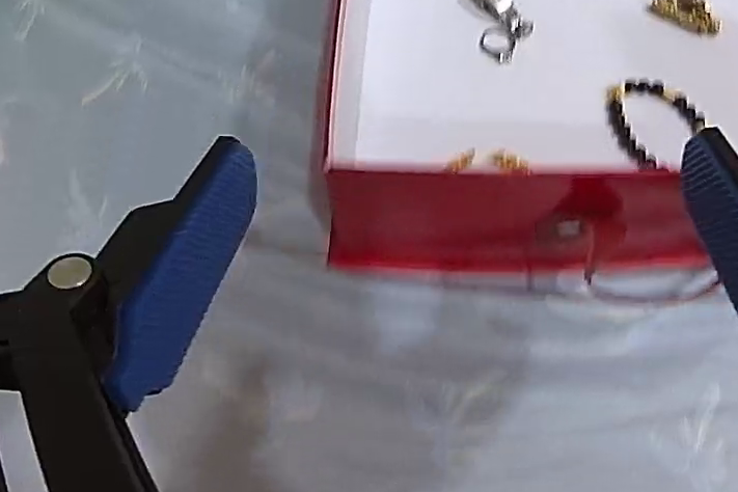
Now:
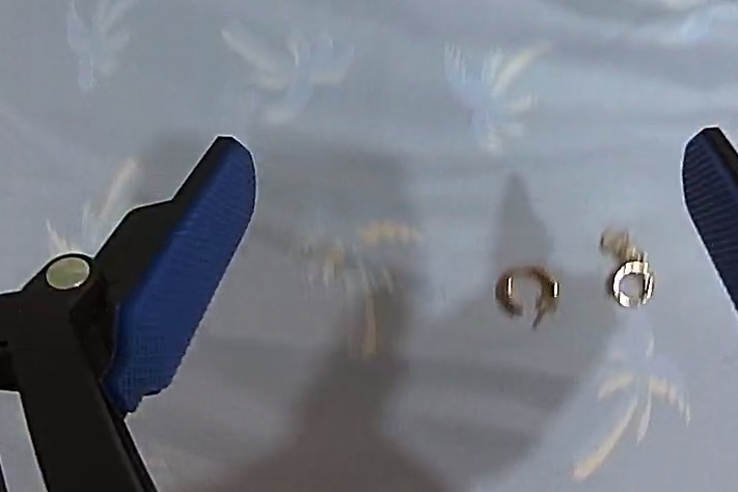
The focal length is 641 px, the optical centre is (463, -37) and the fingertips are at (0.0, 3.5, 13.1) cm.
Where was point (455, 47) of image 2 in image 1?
[413, 382]
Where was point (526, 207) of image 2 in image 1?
out of view
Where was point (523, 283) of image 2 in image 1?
out of view
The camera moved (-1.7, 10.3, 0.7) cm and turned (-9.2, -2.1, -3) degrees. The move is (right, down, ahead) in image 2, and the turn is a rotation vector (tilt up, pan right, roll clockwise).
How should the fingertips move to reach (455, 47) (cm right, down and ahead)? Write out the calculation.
In image 1: (413, 382)
Lens distortion: too large to triangulate
Depth by eye ≈ 24.5 cm
Right of the camera = (x - centre x) * depth / focal length = (455 - 463) * 24.5 / 641 = -0.3 cm
Down from the camera = (y - centre y) * depth / focal length = (47 - (-37)) * 24.5 / 641 = 3.2 cm
From the fingertips = (right, down, depth) - fingertips = (-0.3, 3.2, 24.5) - (0.0, 3.5, 13.1) = (-0.3, -0.3, 11.4) cm
Would the fingertips close on that exact spot? no
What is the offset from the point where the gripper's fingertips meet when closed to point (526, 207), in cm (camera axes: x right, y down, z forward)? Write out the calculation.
In image 1: out of view, so can't triangulate
Depth by eye ≈ 20.6 cm
Right of the camera ≈ 2.1 cm
Down from the camera ≈ 8.3 cm
From the fingertips = (right, down, depth) - fingertips = (2.1, 8.3, 20.6) - (0.0, 3.5, 13.1) = (2.1, 4.8, 7.5) cm
Would the fingertips close on that exact spot? no
